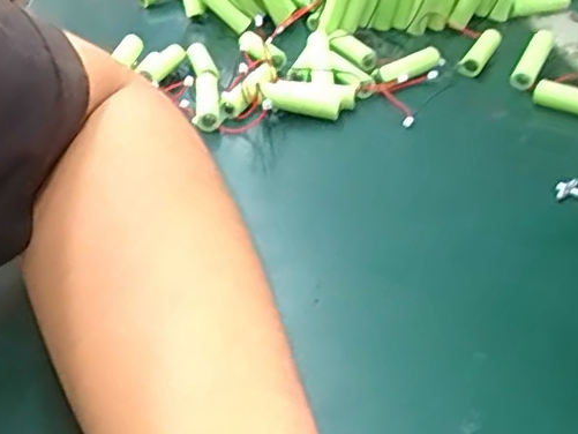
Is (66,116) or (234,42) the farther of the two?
(234,42)

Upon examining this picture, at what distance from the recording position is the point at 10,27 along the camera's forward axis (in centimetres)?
24.7

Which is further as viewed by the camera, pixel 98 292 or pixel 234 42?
pixel 234 42

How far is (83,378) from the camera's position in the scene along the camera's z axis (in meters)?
0.220

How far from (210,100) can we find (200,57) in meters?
0.053

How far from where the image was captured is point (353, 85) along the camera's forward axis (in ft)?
1.421

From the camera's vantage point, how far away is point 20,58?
243mm

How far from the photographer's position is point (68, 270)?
23.8 centimetres

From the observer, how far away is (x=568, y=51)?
517 mm

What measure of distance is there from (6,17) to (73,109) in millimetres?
39

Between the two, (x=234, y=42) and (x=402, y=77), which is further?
(x=234, y=42)

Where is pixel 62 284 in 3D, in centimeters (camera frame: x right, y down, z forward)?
(-7.7, 2.3, 24.0)

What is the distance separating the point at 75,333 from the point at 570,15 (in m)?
0.488

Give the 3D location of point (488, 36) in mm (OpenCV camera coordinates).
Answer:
(144, -131, 509)

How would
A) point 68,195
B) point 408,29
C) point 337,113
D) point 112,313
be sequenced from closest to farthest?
point 112,313, point 68,195, point 337,113, point 408,29

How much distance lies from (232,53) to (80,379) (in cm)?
32.6

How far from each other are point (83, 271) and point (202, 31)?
1.168 feet

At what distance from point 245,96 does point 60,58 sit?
160 millimetres

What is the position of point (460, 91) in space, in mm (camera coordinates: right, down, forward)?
(110, -80, 450)

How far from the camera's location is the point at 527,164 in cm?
38.4

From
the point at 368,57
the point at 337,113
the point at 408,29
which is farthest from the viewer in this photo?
the point at 408,29

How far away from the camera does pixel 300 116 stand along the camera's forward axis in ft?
1.408

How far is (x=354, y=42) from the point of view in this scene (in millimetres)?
479
